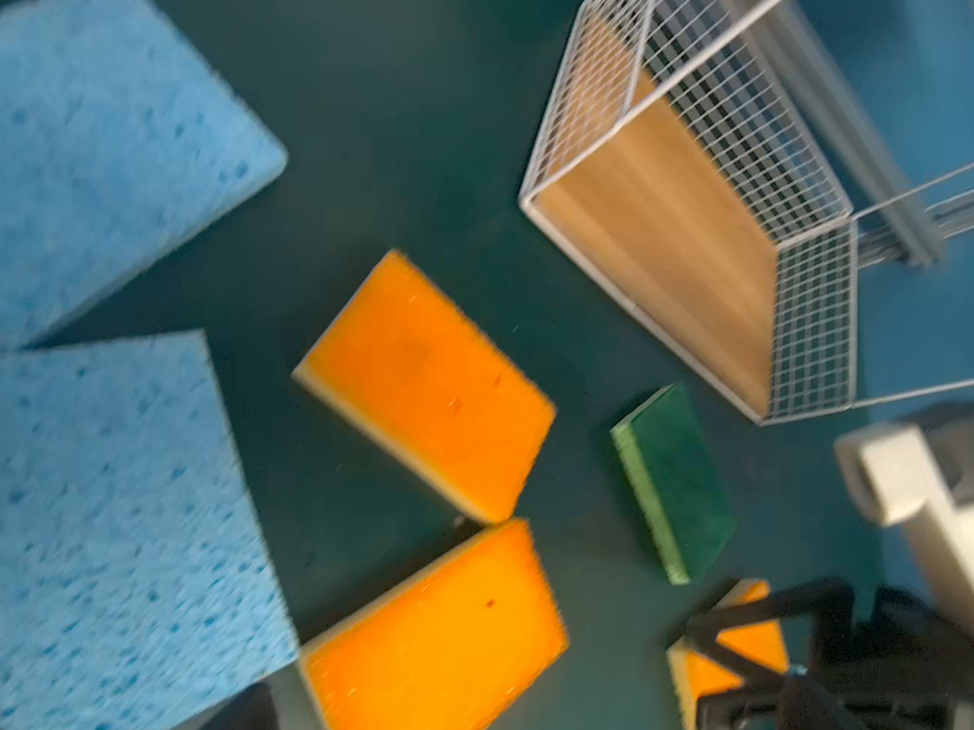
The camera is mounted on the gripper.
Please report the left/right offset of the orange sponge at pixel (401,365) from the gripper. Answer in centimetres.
5.7 centimetres to the left to line up with the orange sponge at pixel (401,365).
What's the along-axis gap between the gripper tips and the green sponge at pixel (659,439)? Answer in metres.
Still 0.214 metres.
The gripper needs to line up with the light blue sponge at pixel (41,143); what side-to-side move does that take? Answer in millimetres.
Roughly 157 millimetres to the left.
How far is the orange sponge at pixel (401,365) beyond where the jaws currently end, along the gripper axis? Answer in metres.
Around 0.138 metres forward.
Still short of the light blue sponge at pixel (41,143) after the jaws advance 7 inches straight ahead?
No.
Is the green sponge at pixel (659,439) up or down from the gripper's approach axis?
In the end effector's frame, the vertical direction toward the green sponge at pixel (659,439) is down.
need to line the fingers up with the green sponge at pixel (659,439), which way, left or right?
Confirmed: right.
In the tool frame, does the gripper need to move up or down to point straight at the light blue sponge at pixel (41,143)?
For pointing at the light blue sponge at pixel (41,143), the required vertical shift in the gripper frame is up.
